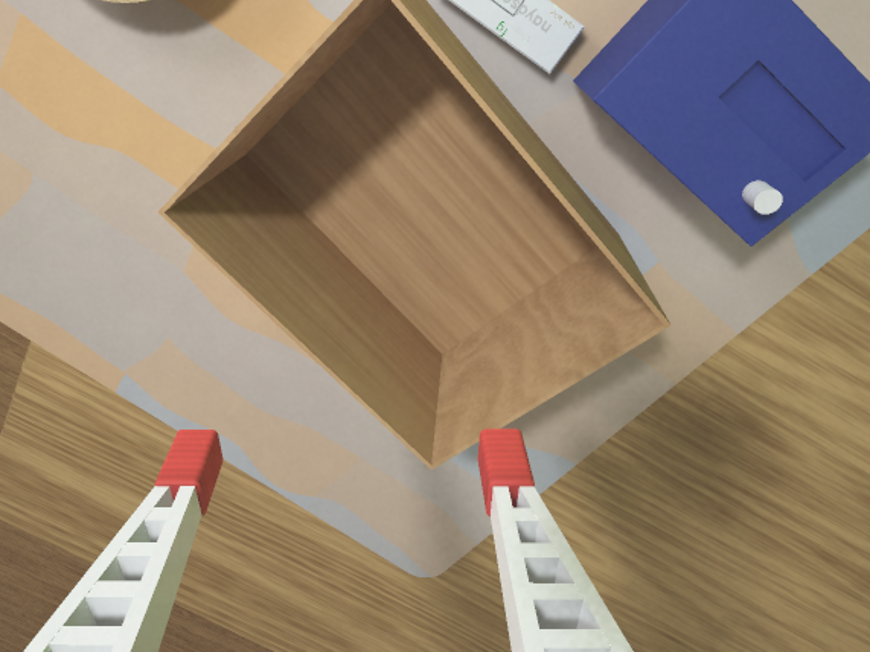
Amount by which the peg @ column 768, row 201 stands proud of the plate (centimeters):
1.1
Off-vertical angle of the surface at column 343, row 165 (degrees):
90
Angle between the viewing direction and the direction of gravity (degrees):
30
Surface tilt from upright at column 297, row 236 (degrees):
0
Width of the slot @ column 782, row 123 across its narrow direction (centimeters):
1.6
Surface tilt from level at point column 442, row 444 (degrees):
90
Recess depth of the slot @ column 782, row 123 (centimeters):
0.3
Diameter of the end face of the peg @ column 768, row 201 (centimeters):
0.9
